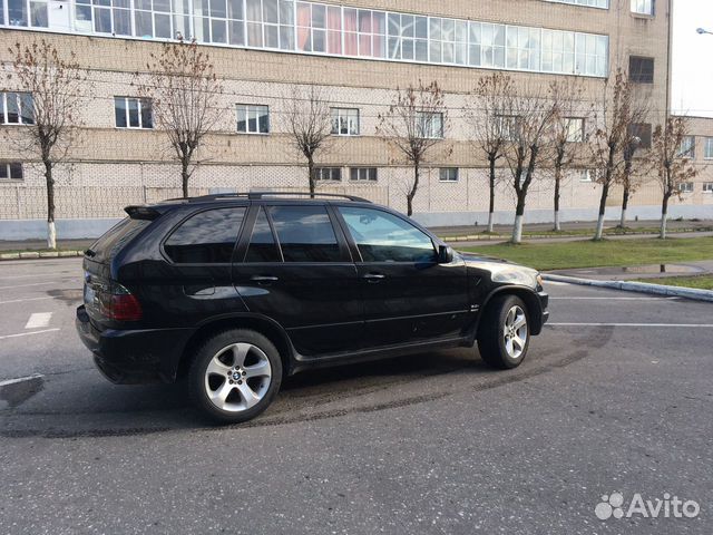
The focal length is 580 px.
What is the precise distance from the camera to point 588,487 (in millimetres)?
3416

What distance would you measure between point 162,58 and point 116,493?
28.1 m

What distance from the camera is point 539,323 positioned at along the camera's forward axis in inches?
243

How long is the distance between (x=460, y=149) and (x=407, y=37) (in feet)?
23.9

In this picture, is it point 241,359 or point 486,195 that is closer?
point 241,359

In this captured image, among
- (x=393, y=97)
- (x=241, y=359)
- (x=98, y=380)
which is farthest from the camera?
(x=393, y=97)

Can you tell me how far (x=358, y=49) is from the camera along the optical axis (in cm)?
3278

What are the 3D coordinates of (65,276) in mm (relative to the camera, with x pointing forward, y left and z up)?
(14320, 7201, -234)

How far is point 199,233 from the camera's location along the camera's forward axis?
4543 mm

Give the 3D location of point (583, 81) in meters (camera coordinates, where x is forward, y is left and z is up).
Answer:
(38.03, -14.88, 12.18)

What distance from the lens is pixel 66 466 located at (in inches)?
147

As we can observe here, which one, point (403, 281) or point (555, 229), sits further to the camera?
point (555, 229)

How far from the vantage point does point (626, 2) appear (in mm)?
39875

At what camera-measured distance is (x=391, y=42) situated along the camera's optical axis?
3353cm

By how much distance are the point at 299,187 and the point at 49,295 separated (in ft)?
65.1

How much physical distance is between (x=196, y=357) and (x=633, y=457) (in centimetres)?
311

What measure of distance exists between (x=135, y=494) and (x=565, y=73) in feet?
133

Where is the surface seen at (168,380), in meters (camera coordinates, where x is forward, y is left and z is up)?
(4.31, 1.40, -0.84)

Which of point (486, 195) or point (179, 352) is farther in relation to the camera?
point (486, 195)

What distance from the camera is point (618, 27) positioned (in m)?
39.8

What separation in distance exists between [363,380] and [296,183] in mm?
26984

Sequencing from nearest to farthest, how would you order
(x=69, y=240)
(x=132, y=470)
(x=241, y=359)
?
(x=132, y=470), (x=241, y=359), (x=69, y=240)

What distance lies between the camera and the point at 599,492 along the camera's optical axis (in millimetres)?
3371
